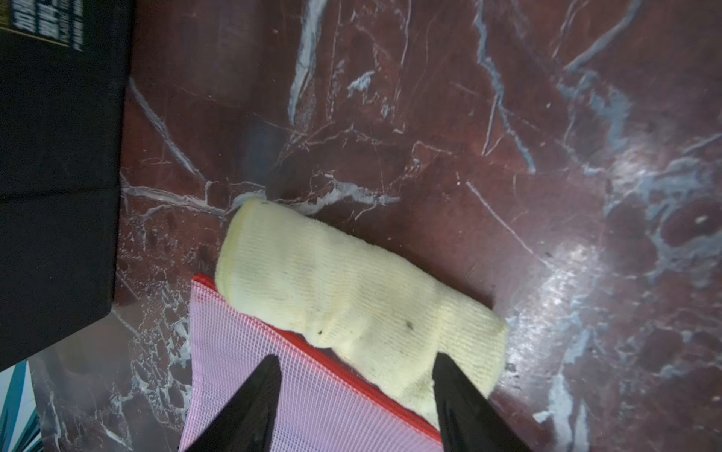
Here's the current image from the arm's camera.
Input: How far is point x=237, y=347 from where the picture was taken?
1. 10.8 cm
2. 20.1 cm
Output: 2
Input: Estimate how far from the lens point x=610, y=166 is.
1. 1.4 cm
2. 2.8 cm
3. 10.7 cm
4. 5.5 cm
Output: 3
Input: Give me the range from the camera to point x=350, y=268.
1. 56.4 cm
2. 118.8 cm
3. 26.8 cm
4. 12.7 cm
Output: 4
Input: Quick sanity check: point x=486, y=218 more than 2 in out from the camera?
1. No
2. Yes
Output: 2
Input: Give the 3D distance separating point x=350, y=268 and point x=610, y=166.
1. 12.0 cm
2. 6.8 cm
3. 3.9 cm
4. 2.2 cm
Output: 1
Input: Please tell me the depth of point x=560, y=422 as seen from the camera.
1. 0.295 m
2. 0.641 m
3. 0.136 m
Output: 3
